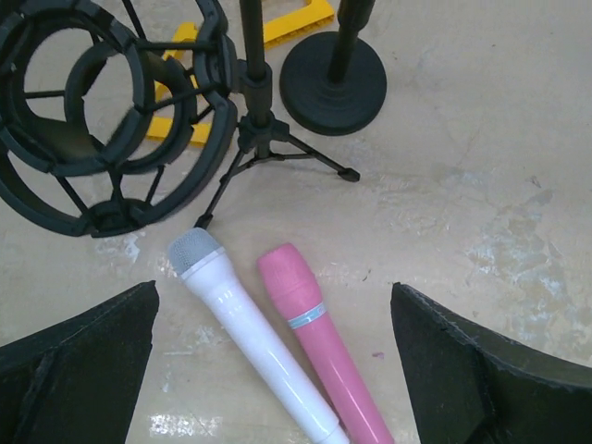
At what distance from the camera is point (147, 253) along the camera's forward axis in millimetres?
379

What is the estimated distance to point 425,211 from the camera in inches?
15.73

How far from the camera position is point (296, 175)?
39.9 centimetres

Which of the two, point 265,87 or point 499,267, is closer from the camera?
point 265,87

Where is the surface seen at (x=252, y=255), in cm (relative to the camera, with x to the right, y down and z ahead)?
(-4.2, 3.3, 38.4)

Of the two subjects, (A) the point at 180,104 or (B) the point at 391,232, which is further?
(B) the point at 391,232

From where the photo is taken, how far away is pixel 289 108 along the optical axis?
0.401 meters

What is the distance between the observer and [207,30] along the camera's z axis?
0.401 feet

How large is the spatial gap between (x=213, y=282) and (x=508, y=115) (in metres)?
0.350

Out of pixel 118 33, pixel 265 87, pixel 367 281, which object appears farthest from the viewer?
pixel 367 281

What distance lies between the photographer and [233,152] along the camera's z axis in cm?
39.8

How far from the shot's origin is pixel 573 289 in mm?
394

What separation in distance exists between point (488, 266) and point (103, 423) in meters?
0.379

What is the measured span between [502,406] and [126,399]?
10.2cm

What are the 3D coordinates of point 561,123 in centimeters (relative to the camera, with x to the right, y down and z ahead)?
(28.4, -10.5, 42.3)

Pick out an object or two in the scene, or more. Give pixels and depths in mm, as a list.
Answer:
- shock mount (96, 120): 397 mm

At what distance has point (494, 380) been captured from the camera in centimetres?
7.3

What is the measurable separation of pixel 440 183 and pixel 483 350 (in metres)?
0.346
